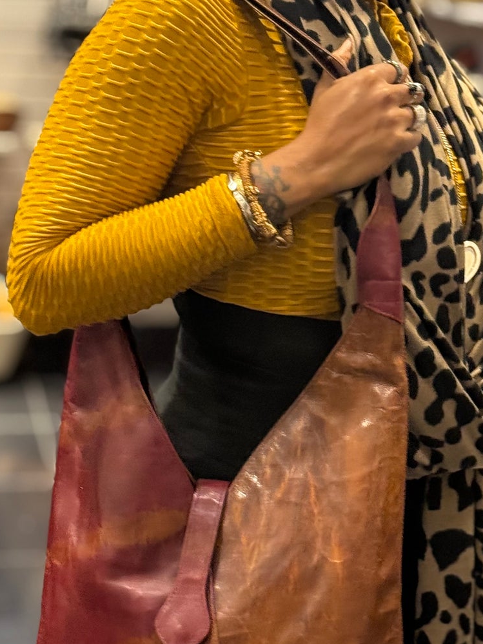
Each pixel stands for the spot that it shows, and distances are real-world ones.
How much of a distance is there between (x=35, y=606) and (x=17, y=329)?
1832mm

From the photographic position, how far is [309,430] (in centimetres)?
114

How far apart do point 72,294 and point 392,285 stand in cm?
24

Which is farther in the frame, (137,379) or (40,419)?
(40,419)

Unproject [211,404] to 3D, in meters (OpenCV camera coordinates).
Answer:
(-0.03, 0.07, 1.24)

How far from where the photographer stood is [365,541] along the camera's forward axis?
3.64ft

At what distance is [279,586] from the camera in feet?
3.67

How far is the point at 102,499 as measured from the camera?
1.18m

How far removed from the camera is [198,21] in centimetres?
112

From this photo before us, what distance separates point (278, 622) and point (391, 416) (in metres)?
0.18

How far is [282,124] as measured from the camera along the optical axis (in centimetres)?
115

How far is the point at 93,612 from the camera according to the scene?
1169mm

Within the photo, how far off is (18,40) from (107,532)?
4422 mm

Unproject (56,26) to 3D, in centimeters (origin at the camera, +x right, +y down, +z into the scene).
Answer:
(-65, -105, 531)

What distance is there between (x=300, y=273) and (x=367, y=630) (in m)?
0.29

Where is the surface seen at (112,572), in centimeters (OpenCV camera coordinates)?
(-10, 20, 117)

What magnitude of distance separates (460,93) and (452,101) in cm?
4

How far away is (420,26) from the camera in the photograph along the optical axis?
52.3 inches

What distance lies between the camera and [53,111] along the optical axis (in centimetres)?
114
